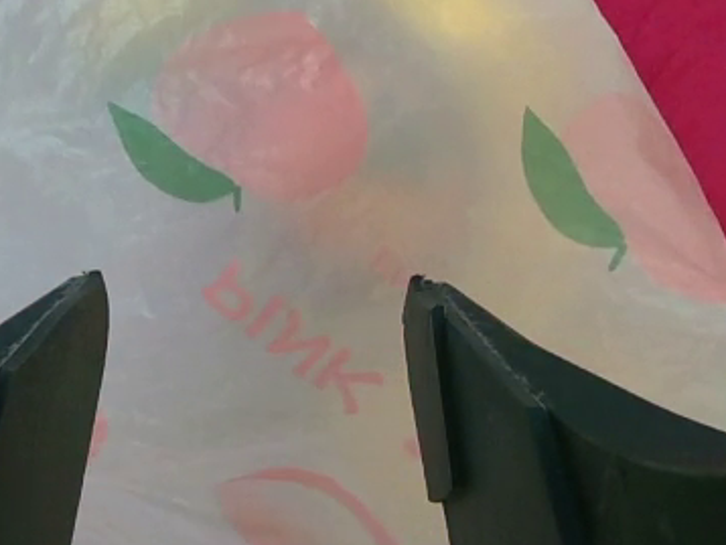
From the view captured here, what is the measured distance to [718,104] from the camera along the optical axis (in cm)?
33.0

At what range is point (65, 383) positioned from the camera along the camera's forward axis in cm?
12.0

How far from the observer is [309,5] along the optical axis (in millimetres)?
247

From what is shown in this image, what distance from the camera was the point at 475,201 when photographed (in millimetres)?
254

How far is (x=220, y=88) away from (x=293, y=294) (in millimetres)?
69

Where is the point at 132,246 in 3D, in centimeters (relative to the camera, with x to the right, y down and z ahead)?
(-7.0, -0.8, 23.5)

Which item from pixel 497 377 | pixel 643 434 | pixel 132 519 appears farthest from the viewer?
pixel 132 519

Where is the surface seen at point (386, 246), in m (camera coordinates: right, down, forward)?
(0.007, -0.009, 0.253)

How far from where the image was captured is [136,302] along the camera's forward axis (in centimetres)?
23.4

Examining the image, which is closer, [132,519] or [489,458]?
[489,458]

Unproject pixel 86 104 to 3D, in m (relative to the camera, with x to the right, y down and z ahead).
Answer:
(-0.085, -0.052, 0.233)

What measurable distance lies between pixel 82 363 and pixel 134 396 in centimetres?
10.6

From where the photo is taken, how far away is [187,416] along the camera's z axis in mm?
236

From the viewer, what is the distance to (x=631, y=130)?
9.93 inches

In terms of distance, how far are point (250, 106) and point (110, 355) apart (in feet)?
0.288

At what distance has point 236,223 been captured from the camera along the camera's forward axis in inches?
9.61

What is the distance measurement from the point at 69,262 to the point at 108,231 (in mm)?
15

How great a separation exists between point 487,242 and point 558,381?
156mm

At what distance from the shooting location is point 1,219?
224mm

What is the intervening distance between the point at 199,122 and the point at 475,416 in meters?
0.159

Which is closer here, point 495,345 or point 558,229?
point 495,345

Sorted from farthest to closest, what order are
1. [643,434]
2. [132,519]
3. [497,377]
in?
1. [132,519]
2. [497,377]
3. [643,434]
